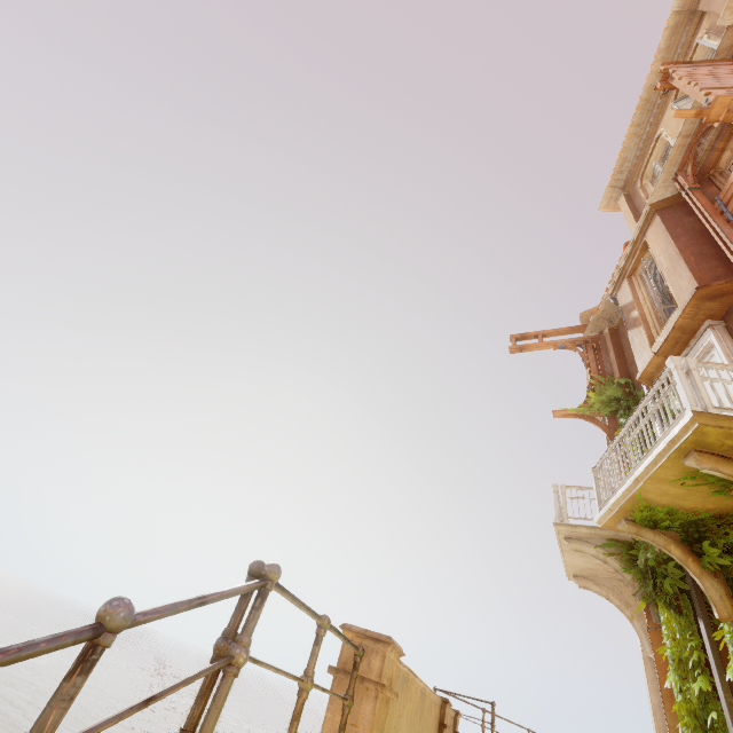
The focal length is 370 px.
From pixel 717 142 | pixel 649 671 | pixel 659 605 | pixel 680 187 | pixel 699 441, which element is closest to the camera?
pixel 699 441

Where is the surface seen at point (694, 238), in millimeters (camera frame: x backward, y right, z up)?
(-8469, 7582, 2951)

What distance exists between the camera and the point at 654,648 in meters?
7.30

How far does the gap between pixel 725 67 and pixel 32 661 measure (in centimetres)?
9294

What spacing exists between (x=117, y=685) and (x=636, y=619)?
88867mm

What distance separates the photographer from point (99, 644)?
1090 mm

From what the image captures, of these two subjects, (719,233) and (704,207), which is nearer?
(719,233)

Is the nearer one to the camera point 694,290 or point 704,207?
point 694,290

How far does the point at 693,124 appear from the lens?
892 cm

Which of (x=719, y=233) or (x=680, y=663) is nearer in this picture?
(x=680, y=663)

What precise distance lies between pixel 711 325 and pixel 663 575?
5135 millimetres

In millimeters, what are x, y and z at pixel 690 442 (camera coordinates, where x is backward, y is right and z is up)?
(-5008, 4421, -1041)

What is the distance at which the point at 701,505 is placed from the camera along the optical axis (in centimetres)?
589

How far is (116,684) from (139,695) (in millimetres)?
5845

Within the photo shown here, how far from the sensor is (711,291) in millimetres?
7312

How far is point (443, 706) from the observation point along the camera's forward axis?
6.93 meters

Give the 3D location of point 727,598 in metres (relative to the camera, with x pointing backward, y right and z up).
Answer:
(-5.72, 5.64, -3.62)

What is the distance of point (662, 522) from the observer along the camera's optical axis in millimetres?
6359

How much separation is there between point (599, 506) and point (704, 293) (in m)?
4.79

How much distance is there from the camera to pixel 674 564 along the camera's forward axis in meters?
7.11

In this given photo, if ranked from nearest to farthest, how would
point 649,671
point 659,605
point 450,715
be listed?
point 659,605 → point 450,715 → point 649,671

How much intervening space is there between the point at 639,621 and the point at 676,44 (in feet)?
52.8

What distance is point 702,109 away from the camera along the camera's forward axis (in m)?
5.78
